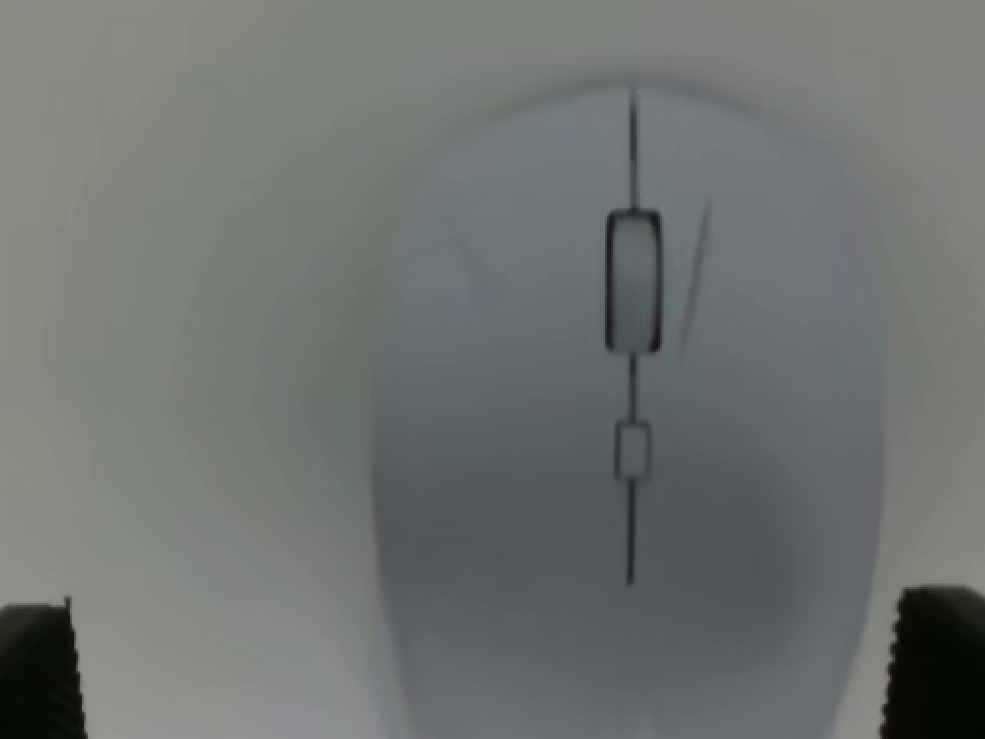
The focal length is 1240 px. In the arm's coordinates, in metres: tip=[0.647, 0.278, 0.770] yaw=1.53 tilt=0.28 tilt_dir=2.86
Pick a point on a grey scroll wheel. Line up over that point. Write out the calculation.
Grey scroll wheel: pixel (636, 283)
Where the gripper would land: (465, 557)
Gap right in the image ≈ 0.021 m
Gap up in the image ≈ 0.032 m
Image right, in the arm's axes = (cos(yaw), sin(yaw)) = (cos(1.53), sin(1.53)) = (0.041, 0.999)
Image up, in the arm's axes = (-sin(yaw), cos(yaw)) = (-0.999, 0.041)
Move = gap right * image right + gap up * image up = 0.021 * (0.041, 0.999) + 0.032 * (-0.999, 0.041) = (-0.031, 0.022) m
Target = tip + move = (0.647, 0.278) + (-0.031, 0.022) = (0.616, 0.300) m
Length of the move = sqrt((-0.031)^2 + 0.022^2) = 0.038 m
Lined up before moving (within 0.02 m)? 0.038 >= 0.02, so no
